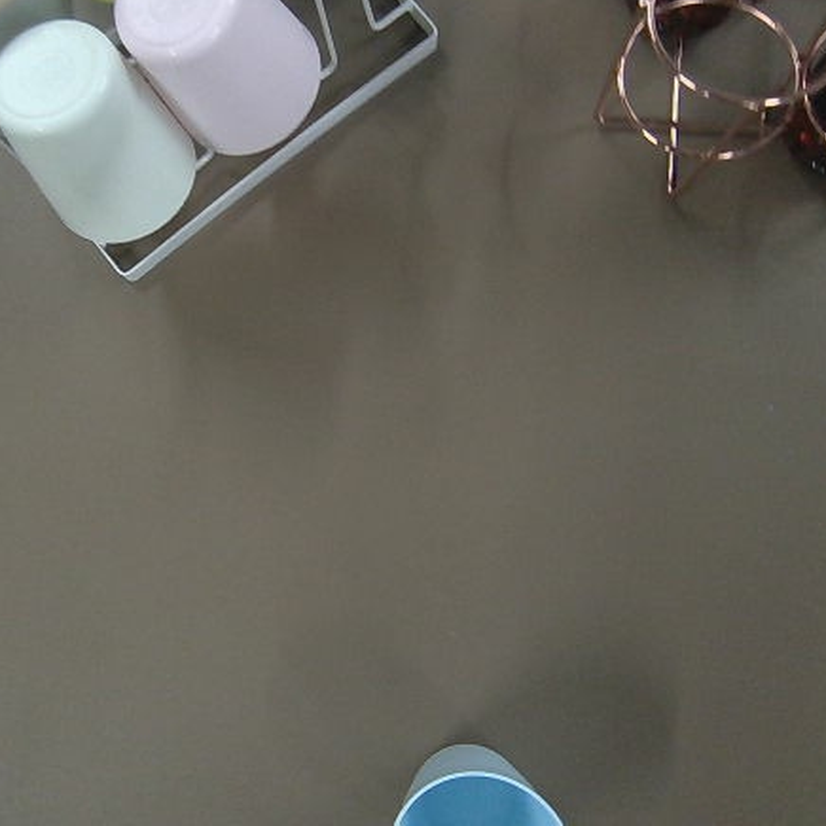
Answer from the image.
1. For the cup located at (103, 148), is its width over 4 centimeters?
yes
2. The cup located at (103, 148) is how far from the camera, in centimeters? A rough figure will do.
39 centimeters
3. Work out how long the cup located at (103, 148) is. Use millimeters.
104 millimeters
